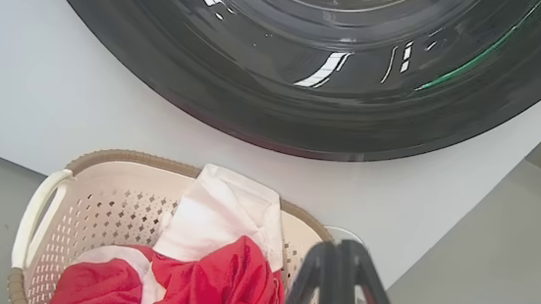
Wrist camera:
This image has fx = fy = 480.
distance from the surface at (287,71) to the surface at (414,102) is roughly 11.4 centimeters
The distance from the camera to the surface at (365,49) is 42.5 centimeters.
Measured in 3D, the distance from the surface at (290,124) to the surface at (189,206) is 15.9 centimeters.
